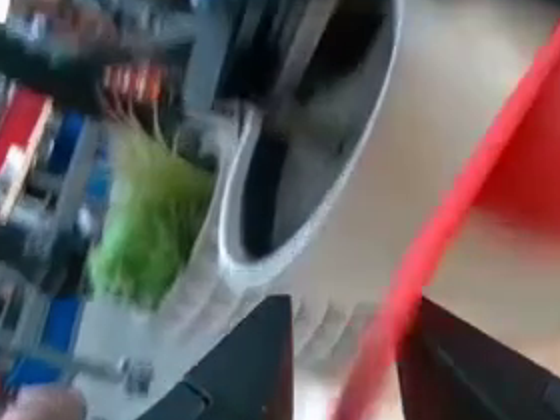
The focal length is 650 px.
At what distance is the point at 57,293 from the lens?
2.433 ft

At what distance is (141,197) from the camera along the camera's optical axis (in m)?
0.387

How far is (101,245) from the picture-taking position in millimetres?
407

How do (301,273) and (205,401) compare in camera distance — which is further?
(301,273)

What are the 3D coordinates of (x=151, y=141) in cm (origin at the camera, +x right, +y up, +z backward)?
(-7.5, 4.0, -38.3)

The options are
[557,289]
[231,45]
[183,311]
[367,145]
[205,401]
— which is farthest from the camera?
[183,311]

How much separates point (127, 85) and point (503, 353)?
1.736ft

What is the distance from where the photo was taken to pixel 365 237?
20.7 centimetres

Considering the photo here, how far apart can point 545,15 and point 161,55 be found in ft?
1.591

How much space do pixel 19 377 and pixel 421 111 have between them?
317.5cm

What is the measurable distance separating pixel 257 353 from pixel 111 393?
3.599 meters

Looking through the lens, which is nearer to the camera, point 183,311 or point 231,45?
point 231,45

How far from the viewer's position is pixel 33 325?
10.095 feet

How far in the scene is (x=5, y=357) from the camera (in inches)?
118.56

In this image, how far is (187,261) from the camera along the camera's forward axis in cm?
37.9

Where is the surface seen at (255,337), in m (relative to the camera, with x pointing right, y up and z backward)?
(-0.003, -0.017, -0.087)

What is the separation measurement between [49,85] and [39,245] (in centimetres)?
22.0

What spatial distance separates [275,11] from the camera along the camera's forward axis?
0.571ft

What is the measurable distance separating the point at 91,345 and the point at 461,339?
11.381 feet

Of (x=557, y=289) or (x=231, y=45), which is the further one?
(x=557, y=289)

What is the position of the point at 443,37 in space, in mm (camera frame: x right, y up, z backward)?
(54, 57, -214)

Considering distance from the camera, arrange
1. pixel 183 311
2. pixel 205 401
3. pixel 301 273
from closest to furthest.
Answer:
pixel 205 401 → pixel 301 273 → pixel 183 311

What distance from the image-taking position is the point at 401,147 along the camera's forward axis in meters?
0.198
